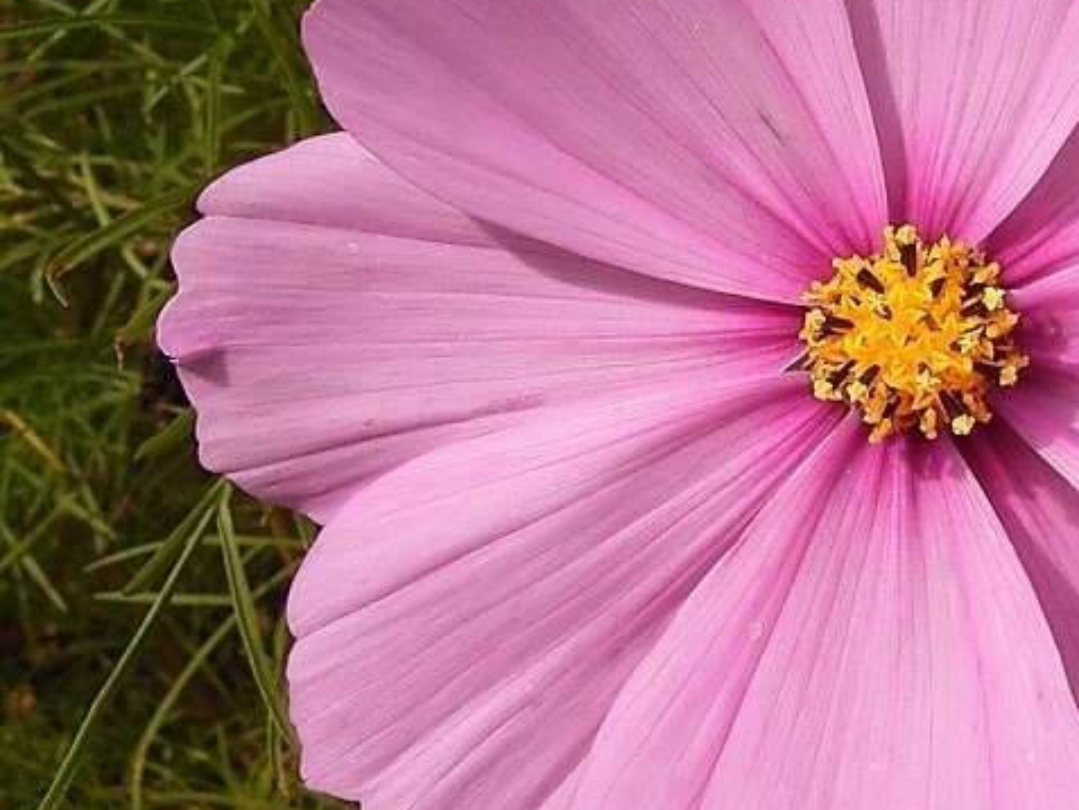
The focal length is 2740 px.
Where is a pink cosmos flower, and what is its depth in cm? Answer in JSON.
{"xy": [996, 372], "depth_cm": 15.1}
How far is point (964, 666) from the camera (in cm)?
14.7
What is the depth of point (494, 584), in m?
0.146
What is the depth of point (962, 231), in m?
0.153
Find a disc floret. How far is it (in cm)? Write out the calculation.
Pixel: (912, 335)
Endpoints: (801, 329), (1028, 358)
Apparent size = sqrt((1028 - 801)^2 + (358 - 329)^2) = 229 px
True size: about 1.2 cm
Depth = focal length * true size / apparent size = 2740 * 1.2 / 229 = 14.4 cm
